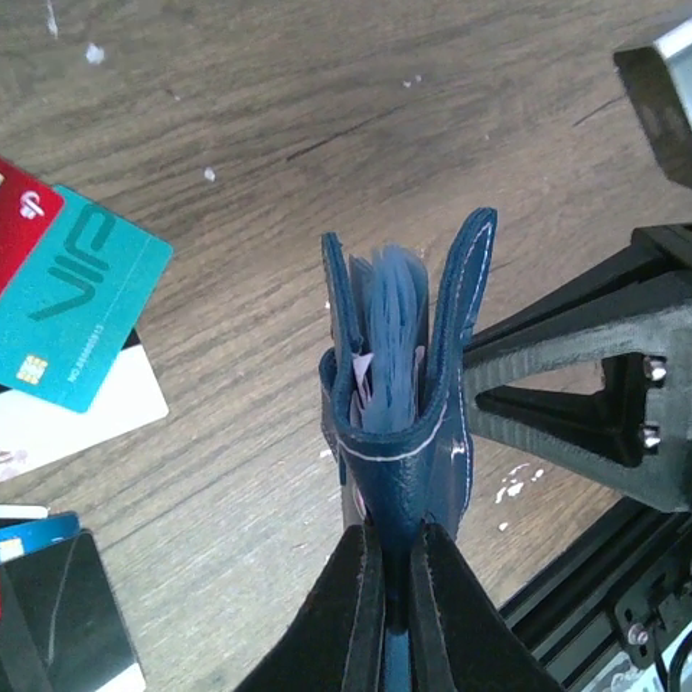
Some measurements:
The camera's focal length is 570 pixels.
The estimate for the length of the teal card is 85 millimeters.
